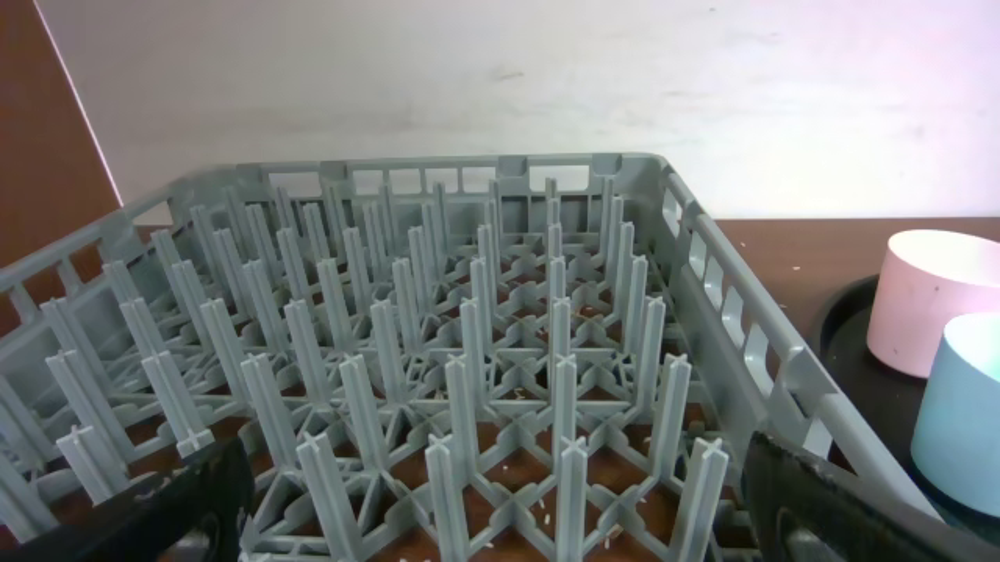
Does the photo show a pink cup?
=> Yes.
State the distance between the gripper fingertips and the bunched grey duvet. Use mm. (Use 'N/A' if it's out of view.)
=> N/A
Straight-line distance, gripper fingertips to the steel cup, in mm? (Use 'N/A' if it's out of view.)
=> N/A
